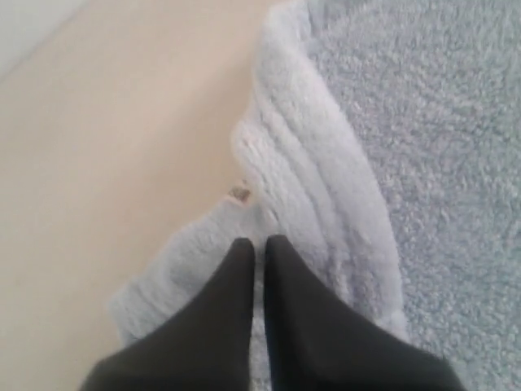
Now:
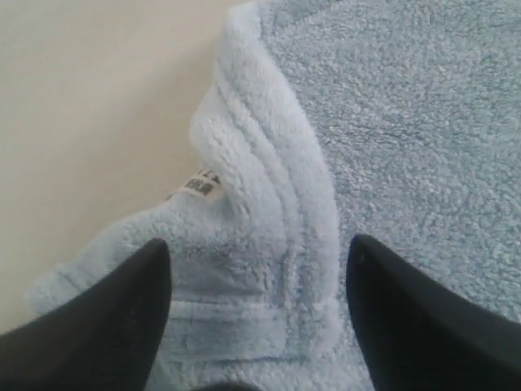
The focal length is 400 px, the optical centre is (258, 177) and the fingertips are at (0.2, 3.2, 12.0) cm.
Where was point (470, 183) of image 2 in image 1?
out of view
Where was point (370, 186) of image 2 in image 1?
[442, 192]
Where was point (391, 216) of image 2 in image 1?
[468, 226]
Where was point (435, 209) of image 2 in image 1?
[520, 217]
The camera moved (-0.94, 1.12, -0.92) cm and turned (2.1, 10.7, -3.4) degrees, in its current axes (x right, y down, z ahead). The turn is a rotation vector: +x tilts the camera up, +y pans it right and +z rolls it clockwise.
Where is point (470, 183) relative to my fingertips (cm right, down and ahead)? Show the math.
Same point in image 1: out of view, so can't triangulate
Estimated depth ≈ 16.8 cm
Right of the camera = (x − centre x) × depth ÷ focal length = (470 − 258) × 16.8 ÷ 400 = 8.9 cm
Down from the camera = (y − centre y) × depth ÷ focal length = (183 − 177) × 16.8 ÷ 400 = 0.3 cm
Offset = (right, down, depth) − fingertips = (8.9, 0.3, 16.8) − (0.2, 3.2, 12.0) = (8.7, -2.9, 4.8) cm
Between the fingers? no
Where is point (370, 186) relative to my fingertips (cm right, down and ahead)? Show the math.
Same point in image 1: (442, 192)
Lens distortion: small
Without the rotation = (442, 192) rotated by (-2.1, -10.7, 3.4) degrees = (357, 213)
Shift in y = 213 − 186 = 27 px
Pixels from centre = 213 − 177 = 36 px
Depth = (focal length × move down − pixels from centre × move ahead) ÷ shift = (400 × 1.12 − 36 × (-0.92)) ÷ 27 = (448 − (-33.12)) ÷ 27 = 481.12 ÷ 27 = 17.8 cm
Right of the camera = (x − centre x) × depth ÷ focal length = (370 − 258) × 17.8 ÷ 400 = 5.0 cm
Down from the camera = (y − centre y) × depth ÷ focal length = (186 − 177) × 17.8 ÷ 400 = 0.4 cm
Offset = (right, down, depth) − fingertips = (5.0, 0.4, 17.8) − (0.2, 3.2, 12.0) = (4.8, -2.8, 5.8) cm
Between the fingers? no
